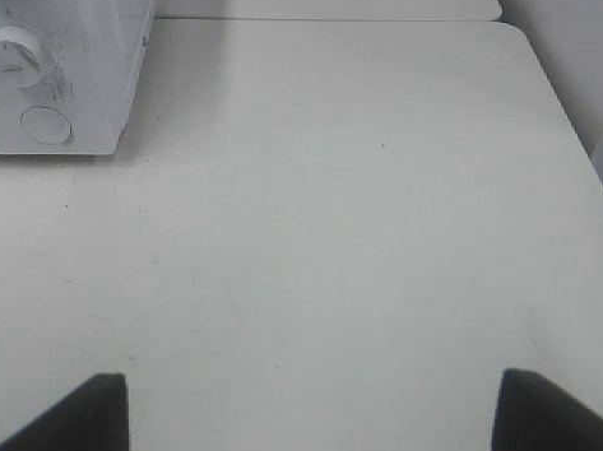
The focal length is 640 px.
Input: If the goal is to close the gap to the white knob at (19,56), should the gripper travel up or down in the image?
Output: Up.
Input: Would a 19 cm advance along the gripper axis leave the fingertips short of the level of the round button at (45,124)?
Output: Yes.
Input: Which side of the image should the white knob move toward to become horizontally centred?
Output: Right.
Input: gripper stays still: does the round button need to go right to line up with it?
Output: Yes.
